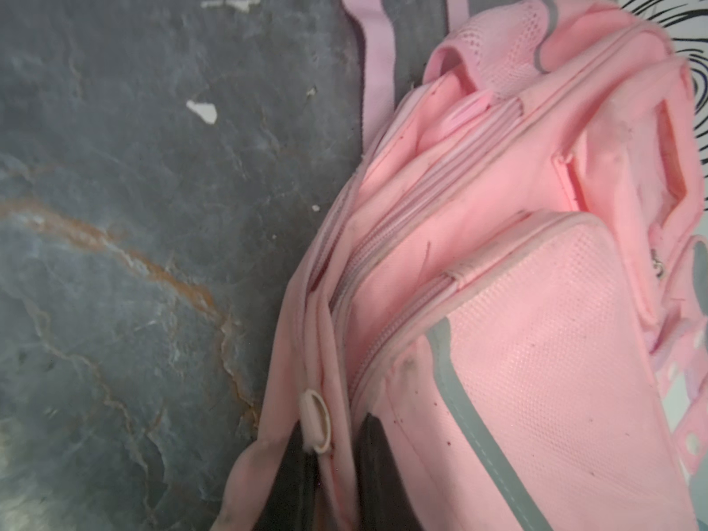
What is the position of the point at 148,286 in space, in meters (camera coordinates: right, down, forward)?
(-0.071, 0.007, 0.098)

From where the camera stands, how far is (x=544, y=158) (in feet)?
0.45

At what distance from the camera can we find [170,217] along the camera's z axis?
102mm

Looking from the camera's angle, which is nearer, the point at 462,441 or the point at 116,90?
the point at 116,90

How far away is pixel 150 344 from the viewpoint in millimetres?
98

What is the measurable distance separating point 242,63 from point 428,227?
0.10 meters

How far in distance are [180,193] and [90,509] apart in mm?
100

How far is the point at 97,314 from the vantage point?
3.51 inches

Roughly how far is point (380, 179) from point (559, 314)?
0.08 meters

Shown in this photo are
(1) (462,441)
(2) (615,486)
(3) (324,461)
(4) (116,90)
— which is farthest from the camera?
(2) (615,486)

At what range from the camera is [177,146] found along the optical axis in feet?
0.34

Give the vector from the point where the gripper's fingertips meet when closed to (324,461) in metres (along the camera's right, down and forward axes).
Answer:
(0.000, -0.007, -0.024)

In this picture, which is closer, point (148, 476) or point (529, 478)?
point (148, 476)

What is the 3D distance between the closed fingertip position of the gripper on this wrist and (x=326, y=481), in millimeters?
29

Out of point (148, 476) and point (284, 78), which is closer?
point (148, 476)

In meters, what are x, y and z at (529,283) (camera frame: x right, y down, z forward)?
(0.060, 0.006, 0.106)

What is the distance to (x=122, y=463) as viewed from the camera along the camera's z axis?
0.09 meters

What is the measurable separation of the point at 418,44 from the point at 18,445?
23.9 cm

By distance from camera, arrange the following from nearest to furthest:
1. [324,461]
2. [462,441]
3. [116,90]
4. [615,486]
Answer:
[324,461]
[116,90]
[462,441]
[615,486]

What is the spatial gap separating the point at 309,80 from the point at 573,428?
176 millimetres

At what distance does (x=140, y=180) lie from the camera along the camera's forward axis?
9.6 cm

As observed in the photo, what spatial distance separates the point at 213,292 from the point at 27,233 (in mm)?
54

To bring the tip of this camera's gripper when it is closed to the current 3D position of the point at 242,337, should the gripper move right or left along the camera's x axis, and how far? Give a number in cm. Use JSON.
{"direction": "left", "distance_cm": 3.8}

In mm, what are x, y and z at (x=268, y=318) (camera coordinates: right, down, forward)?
(-36, 21, 123)

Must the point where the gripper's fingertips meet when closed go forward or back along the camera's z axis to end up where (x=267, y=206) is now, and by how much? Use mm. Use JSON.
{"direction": "forward", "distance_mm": 29}

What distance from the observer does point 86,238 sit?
88 millimetres

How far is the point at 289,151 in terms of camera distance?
5.07 inches
